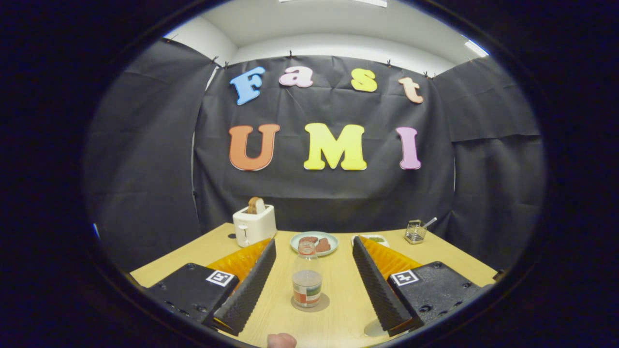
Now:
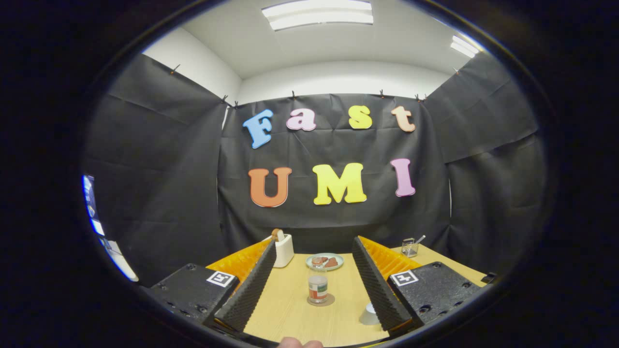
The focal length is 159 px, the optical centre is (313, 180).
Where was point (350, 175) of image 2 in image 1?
[349, 137]
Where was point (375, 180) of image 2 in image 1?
[377, 147]
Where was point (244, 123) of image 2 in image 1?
[232, 81]
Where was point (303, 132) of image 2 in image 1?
[298, 88]
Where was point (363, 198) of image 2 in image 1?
[363, 166]
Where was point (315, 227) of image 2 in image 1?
[303, 198]
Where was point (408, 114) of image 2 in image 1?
[416, 86]
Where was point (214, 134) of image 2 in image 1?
[197, 94]
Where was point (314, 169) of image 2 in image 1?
[307, 127]
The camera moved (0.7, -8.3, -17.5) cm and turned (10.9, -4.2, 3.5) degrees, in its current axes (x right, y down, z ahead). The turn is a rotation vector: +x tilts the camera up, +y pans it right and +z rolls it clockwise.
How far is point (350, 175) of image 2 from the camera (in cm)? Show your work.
Match in image 1: (349, 137)
Lens distortion: too large to triangulate
Depth by eye ~ 105.4 cm
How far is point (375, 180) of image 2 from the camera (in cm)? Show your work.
Match in image 1: (377, 147)
Lens distortion: too large to triangulate
Depth by eye ~ 103.2 cm
